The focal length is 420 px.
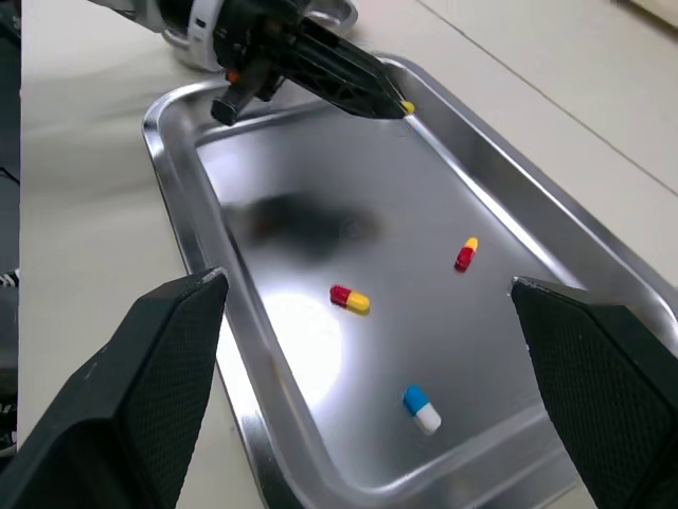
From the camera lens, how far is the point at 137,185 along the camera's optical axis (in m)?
0.265

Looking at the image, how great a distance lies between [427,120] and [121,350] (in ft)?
0.942

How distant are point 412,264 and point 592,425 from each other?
164 mm

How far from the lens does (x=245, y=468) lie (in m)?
0.169

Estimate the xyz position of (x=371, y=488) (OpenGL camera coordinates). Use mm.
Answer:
(12, -92, -165)

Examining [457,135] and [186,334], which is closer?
[186,334]

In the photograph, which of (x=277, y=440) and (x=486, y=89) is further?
(x=486, y=89)

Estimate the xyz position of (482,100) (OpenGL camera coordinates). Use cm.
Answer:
(11.5, 12.9, -33.5)

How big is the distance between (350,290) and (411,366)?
4.9cm

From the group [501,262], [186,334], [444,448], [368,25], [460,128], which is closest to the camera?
[186,334]

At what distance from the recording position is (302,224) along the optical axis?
0.248m

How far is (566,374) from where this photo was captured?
8.0cm

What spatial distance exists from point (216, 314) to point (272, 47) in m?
0.172

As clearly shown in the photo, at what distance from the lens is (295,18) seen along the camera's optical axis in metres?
0.207

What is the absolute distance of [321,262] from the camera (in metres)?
0.231

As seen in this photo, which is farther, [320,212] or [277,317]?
[320,212]

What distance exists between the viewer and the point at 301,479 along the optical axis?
154 millimetres

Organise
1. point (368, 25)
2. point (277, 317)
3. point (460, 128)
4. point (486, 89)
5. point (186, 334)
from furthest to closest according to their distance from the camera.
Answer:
point (368, 25), point (486, 89), point (460, 128), point (277, 317), point (186, 334)

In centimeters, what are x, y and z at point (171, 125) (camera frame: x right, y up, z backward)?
(-11.4, 8.9, -27.4)

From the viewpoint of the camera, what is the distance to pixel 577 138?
1.020 feet

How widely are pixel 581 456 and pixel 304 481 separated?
0.359ft

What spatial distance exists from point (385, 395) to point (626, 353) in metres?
0.134

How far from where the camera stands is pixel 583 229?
223 mm
